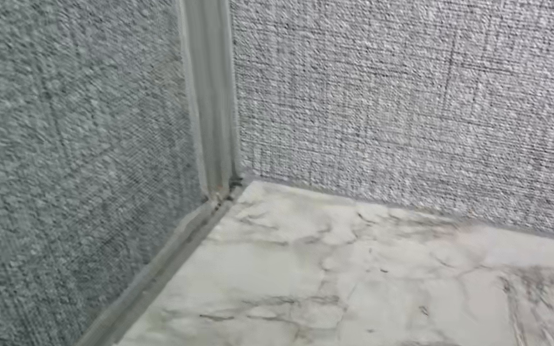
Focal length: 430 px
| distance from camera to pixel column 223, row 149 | 61.9 centimetres |
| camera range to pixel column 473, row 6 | 42.5 centimetres |
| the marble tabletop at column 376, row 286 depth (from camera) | 43.2 centimetres |
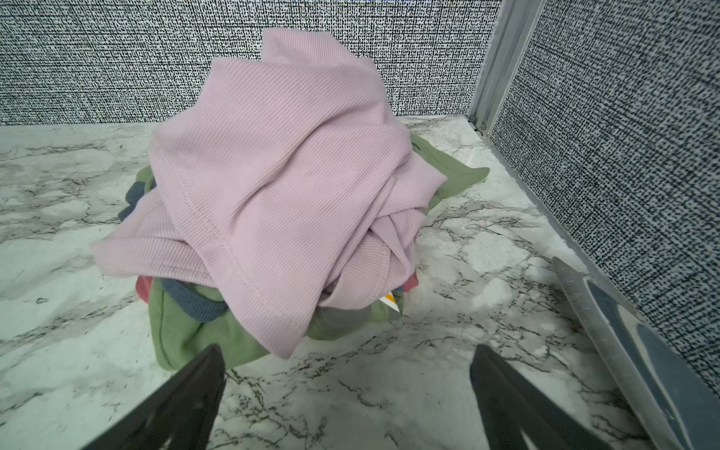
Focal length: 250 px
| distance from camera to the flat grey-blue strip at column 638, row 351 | 15.5 centimetres |
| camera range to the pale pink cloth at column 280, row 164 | 13.2 centimetres |
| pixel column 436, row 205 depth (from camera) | 27.0 centimetres |
